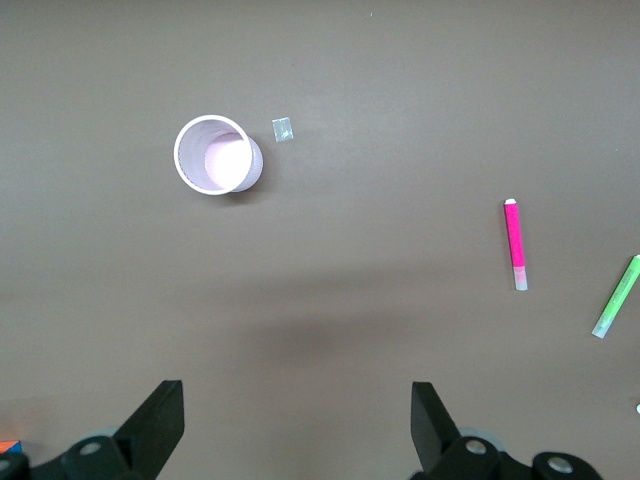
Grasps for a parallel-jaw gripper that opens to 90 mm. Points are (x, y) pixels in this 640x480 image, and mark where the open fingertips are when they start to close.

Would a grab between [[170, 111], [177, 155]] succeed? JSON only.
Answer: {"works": false, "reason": "finger_hits_object"}

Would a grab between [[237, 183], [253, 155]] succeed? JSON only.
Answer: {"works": false, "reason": "too_narrow"}

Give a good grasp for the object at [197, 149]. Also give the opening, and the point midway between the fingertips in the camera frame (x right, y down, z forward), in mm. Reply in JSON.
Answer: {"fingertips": [[229, 200], [261, 137]], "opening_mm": 90, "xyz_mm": [-97, -94, 486]}

